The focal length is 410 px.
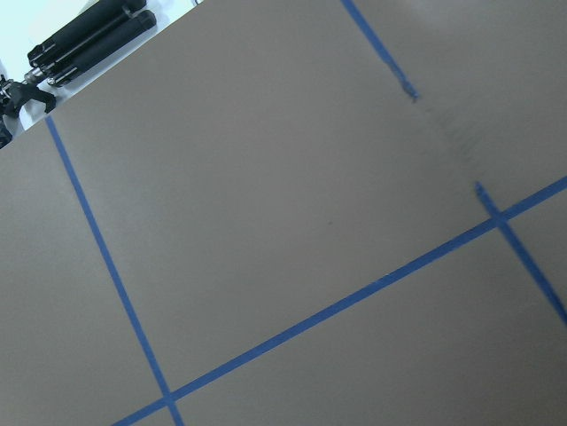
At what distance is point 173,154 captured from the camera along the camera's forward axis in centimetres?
49.8

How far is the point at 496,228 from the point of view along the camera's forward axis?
396 mm

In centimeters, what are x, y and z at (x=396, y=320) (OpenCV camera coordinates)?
(11.2, 10.5, 41.1)

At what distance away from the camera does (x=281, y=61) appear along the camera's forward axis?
0.475 metres

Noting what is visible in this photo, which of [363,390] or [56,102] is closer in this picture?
[363,390]

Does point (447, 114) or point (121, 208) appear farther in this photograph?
point (121, 208)

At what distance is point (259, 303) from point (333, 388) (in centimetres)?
11.5

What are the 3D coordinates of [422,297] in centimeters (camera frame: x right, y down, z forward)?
(13.6, 8.1, 40.7)

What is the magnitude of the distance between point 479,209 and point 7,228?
1.909 ft

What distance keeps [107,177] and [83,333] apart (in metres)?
0.193

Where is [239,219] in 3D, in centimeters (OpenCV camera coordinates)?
(-5.0, 0.5, 46.6)

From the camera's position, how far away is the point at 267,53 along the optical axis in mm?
481

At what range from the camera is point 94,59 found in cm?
63.8

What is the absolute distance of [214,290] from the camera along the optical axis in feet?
1.523

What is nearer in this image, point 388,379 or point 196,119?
point 388,379

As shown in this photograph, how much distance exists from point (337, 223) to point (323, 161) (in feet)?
0.228

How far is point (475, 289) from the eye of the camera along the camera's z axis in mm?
395

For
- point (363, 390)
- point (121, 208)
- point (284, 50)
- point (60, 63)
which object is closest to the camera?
point (363, 390)

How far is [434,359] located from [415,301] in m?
0.057

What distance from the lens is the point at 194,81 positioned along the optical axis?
1.645 ft

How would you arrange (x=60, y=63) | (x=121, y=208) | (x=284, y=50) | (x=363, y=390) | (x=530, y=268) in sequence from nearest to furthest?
(x=530, y=268) < (x=363, y=390) < (x=284, y=50) < (x=121, y=208) < (x=60, y=63)

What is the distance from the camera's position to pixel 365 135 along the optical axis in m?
0.440

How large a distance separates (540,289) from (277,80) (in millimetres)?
345
